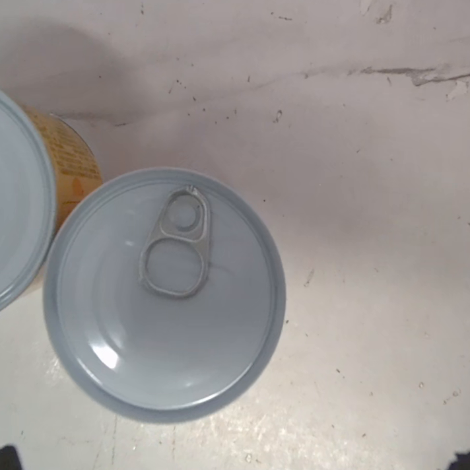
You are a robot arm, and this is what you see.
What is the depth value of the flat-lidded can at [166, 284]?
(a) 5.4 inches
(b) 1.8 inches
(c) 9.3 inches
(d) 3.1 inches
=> (a) 5.4 inches
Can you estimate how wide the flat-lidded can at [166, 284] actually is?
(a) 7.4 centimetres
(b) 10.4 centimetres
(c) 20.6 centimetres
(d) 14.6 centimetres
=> (a) 7.4 centimetres
